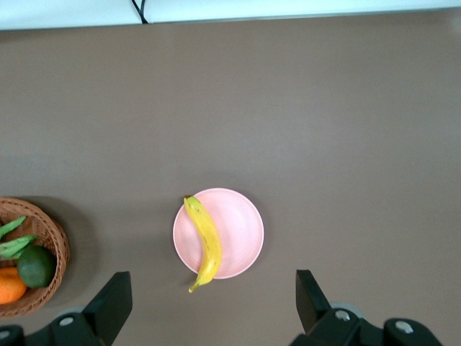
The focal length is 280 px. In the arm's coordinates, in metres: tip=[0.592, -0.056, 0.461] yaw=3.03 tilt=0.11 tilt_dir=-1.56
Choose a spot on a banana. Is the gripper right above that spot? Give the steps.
Banana: pixel (212, 250)
Going straight down, the gripper lands at: (228, 200)
Offset right in the picture: about -0.035 m
Offset up in the picture: about -0.104 m
Picture right, in the arm's axes = (cos(yaw), sin(yaw)) = (cos(3.03), sin(3.03)) = (-0.994, 0.111)
Picture up, in the arm's axes = (-sin(yaw), cos(yaw)) = (-0.111, -0.994)
Move = offset right * picture right + offset up * picture up = -0.035 * (-0.994, 0.111) + (-0.104) * (-0.111, -0.994) = (0.046, 0.099) m
Goal = tip + move = (0.592, -0.056) + (0.046, 0.099) = (0.638, 0.043) m
Distance to move = sqrt(0.046^2 + 0.099^2) = 0.109 m
Lined up (within 0.02 m)? 0.109 >= 0.02, so no
